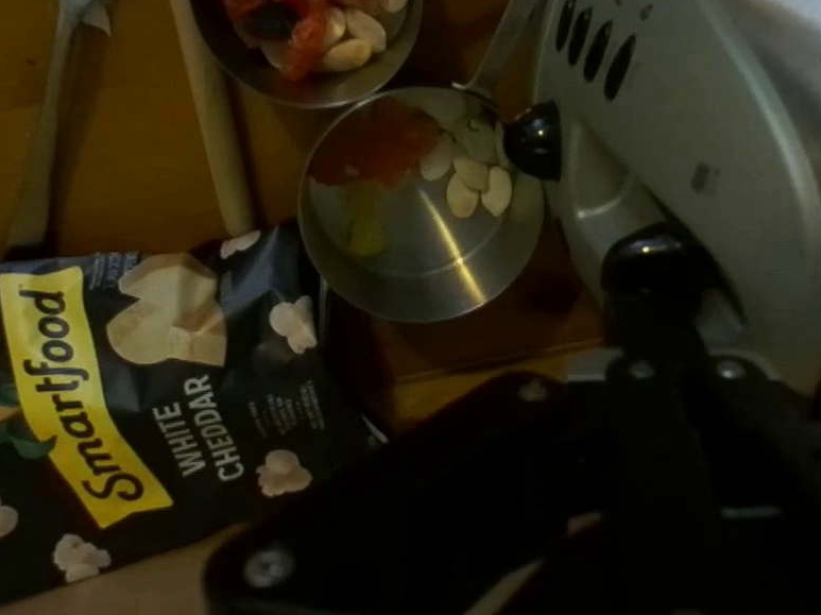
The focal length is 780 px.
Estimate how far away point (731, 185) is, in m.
0.155
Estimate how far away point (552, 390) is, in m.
0.120
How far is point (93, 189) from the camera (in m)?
0.288
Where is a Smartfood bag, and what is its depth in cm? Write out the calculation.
Pixel: (130, 409)
Edges: (66, 258), (155, 553)
Apparent size = sqrt((155 - 66)**2 + (553 - 258)**2) = 308 px
True size ~ 11.3 cm
Distance = focal length * true size / apparent size = 780 * 11.3 / 308 = 28.6 cm
